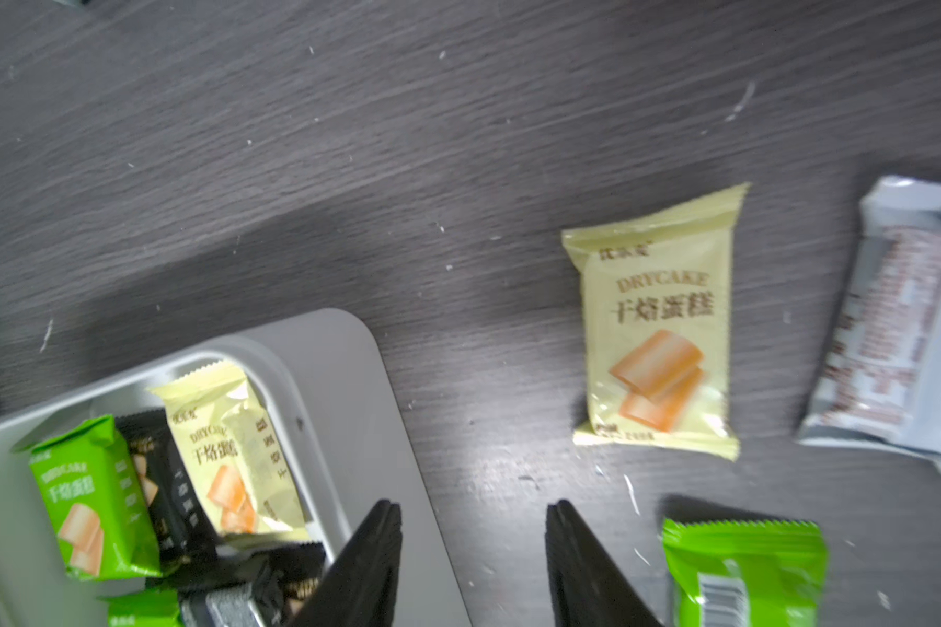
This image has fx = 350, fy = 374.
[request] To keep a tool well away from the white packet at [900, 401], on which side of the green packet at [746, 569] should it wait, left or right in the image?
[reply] left
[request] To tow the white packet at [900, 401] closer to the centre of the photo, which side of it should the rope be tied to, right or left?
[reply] left
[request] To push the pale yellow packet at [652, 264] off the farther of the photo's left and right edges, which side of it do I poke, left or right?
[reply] right
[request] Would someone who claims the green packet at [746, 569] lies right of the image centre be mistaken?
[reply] no
